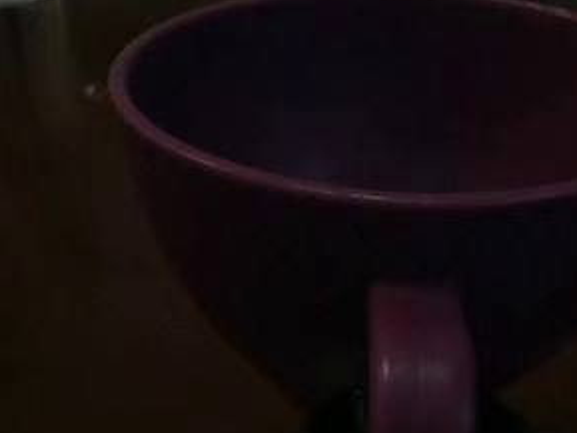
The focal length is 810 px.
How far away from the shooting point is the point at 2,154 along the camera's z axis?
0.359 m

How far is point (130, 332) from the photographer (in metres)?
0.251

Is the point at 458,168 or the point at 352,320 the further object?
the point at 458,168

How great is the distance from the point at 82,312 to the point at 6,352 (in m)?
0.027

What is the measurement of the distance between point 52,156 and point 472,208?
0.962ft

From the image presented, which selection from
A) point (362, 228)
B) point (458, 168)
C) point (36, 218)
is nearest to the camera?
point (362, 228)

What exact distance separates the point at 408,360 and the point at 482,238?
0.018 metres

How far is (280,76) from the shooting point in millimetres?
173

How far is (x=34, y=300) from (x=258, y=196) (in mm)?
187

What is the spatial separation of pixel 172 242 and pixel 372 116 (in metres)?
0.072

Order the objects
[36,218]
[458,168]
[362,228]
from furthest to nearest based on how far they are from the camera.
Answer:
[36,218] → [458,168] → [362,228]

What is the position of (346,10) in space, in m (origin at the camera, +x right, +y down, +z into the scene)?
(0.012, -0.042, 0.175)

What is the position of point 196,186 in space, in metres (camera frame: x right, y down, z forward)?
(-0.012, -0.004, 0.106)

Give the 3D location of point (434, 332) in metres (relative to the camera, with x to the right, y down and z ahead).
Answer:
(0.016, 0.013, 0.089)

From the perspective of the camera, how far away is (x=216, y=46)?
164 millimetres

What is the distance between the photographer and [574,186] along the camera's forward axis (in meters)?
0.095

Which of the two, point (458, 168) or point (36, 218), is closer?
point (458, 168)

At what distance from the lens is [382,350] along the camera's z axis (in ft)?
0.291

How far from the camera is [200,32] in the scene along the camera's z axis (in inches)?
6.30

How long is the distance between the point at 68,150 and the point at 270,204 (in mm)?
280

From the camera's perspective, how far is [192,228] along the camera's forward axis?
112 millimetres

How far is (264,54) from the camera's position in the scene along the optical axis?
17.1 centimetres
